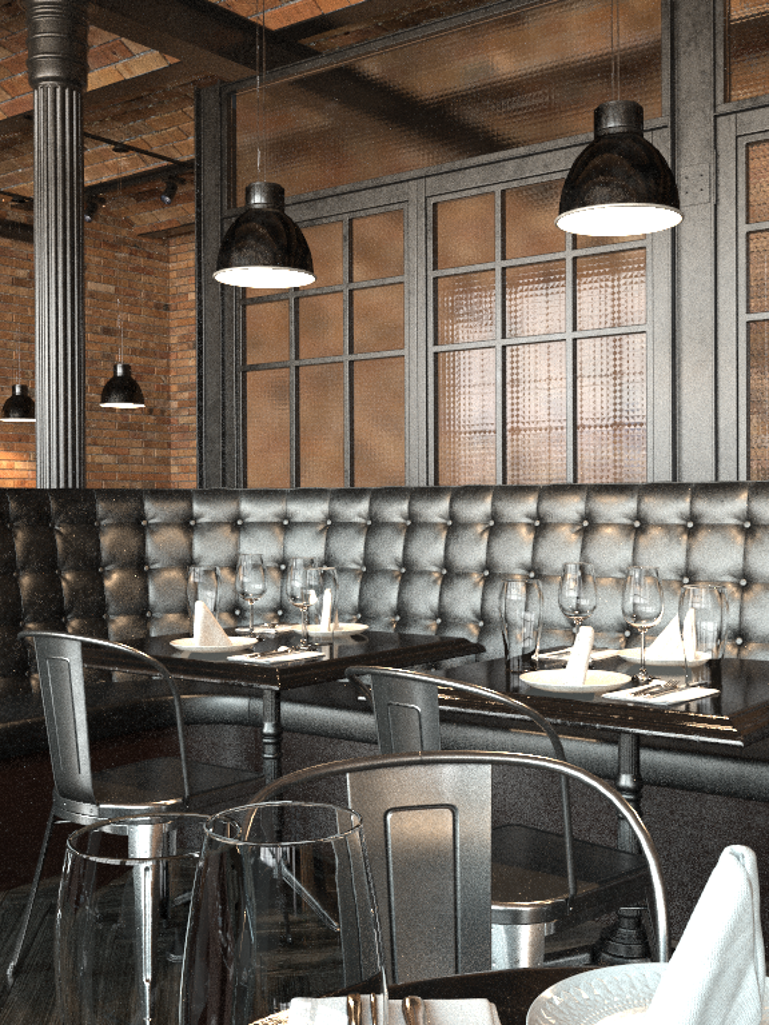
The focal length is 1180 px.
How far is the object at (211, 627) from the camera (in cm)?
316.6
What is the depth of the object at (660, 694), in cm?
238.5
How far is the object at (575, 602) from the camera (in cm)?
277.5
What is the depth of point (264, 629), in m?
3.641
